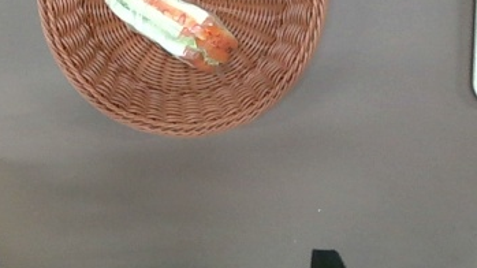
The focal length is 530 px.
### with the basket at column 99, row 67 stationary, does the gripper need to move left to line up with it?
Yes

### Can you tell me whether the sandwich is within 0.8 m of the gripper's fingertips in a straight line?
Yes

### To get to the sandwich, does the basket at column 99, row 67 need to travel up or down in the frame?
Up

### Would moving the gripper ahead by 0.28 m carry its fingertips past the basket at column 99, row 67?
No

